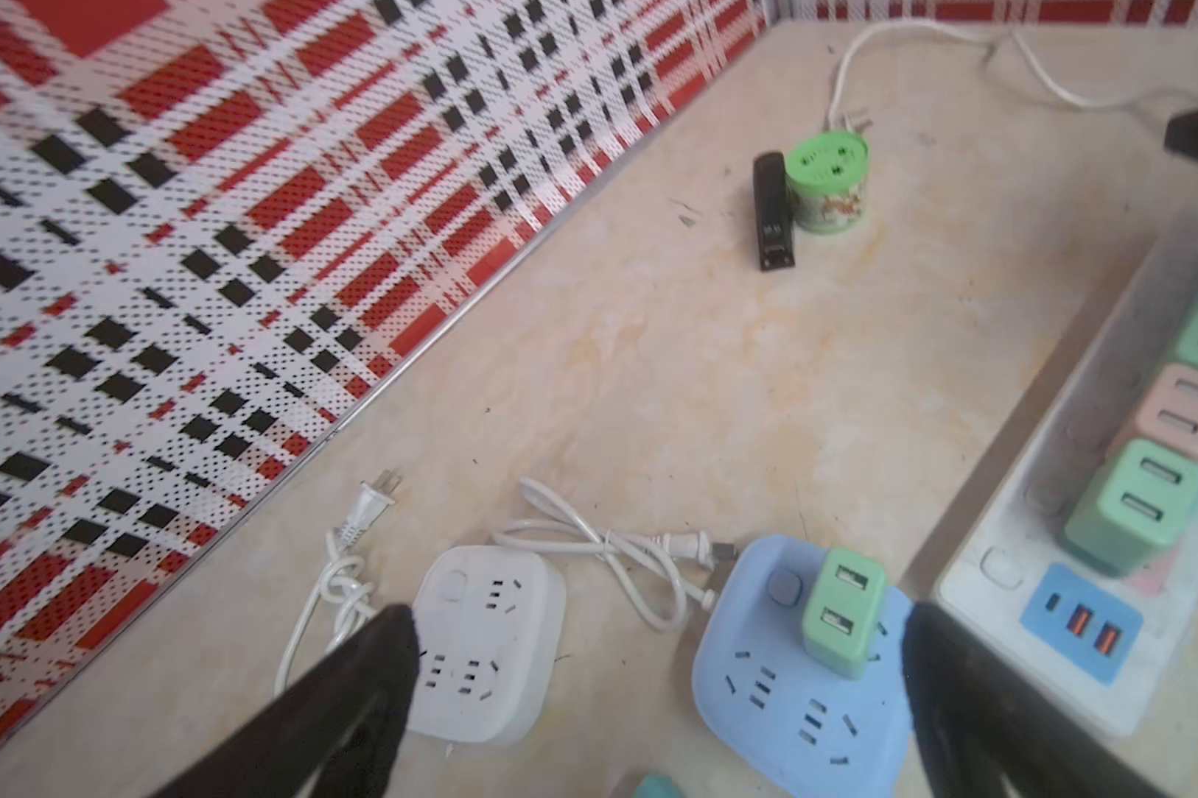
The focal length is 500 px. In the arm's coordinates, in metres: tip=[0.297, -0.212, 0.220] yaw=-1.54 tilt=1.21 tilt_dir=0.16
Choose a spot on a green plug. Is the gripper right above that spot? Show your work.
Green plug: pixel (847, 597)
Going straight down, the gripper lands at: (792, 741)
Error right in the image ≈ 0.037 m
Error up in the image ≈ 0.041 m
Image right, in the arm's axes = (cos(yaw), sin(yaw)) = (cos(-1.54), sin(-1.54)) = (0.031, -1.000)
Image up, in the arm's axes = (-sin(yaw), cos(yaw)) = (1.000, 0.031)
Move = error right × image right + error up × image up = 0.037 × (0.031, -1.000) + 0.041 × (1.000, 0.031) = (0.042, -0.036) m
New position = tip + move = (0.297, -0.212) + (0.042, -0.036) = (0.339, -0.248) m
Distance to move = √(0.042² + (-0.036)²) = 0.055 m
Lined up (within 0.02 m)? 0.055 ≥ 0.02, so no
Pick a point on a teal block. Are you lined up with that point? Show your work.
Teal block: pixel (1127, 523)
Going straight down, the gripper lands at: (792, 741)
Error right in the image ≈ 0.146 m
Error up in the image ≈ 0.055 m
Image right, in the arm's axes = (cos(yaw), sin(yaw)) = (cos(-1.54), sin(-1.54)) = (0.031, -1.000)
Image up, in the arm's axes = (-sin(yaw), cos(yaw)) = (1.000, 0.031)
Move = error right × image right + error up × image up = 0.146 × (0.031, -1.000) + 0.055 × (1.000, 0.031) = (0.060, -0.144) m
New position = tip + move = (0.297, -0.212) + (0.060, -0.144) = (0.357, -0.356) m
Distance to move = √(0.060² + (-0.144)²) = 0.156 m
Lined up (within 0.02 m)? 0.156 ≥ 0.02, so no
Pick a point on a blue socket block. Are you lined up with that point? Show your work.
Blue socket block: pixel (1078, 618)
Going straight down, the gripper lands at: (792, 741)
Error right in the image ≈ 0.130 m
Error up in the image ≈ 0.035 m
Image right, in the arm's axes = (cos(yaw), sin(yaw)) = (cos(-1.54), sin(-1.54)) = (0.031, -1.000)
Image up, in the arm's axes = (-sin(yaw), cos(yaw)) = (1.000, 0.031)
Move = error right × image right + error up × image up = 0.130 × (0.031, -1.000) + 0.035 × (1.000, 0.031) = (0.039, -0.129) m
New position = tip + move = (0.297, -0.212) + (0.039, -0.129) = (0.336, -0.341) m
Distance to move = √(0.039² + (-0.129)²) = 0.135 m
Lined up (within 0.02 m)? 0.135 ≥ 0.02, so no
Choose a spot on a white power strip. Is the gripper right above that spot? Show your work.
White power strip: pixel (488, 606)
Going straight down, the gripper lands at: (792, 741)
Error right in the image ≈ -0.173 m
Error up in the image ≈ 0.071 m
Image right, in the arm's axes = (cos(yaw), sin(yaw)) = (cos(-1.54), sin(-1.54)) = (0.031, -1.000)
Image up, in the arm's axes = (-sin(yaw), cos(yaw)) = (1.000, 0.031)
Move = error right × image right + error up × image up = -0.173 × (0.031, -1.000) + 0.071 × (1.000, 0.031) = (0.066, 0.175) m
New position = tip + move = (0.297, -0.212) + (0.066, 0.175) = (0.363, -0.037) m
Distance to move = √(0.066² + 0.175²) = 0.187 m
Lined up (within 0.02 m)? 0.187 ≥ 0.02, so no
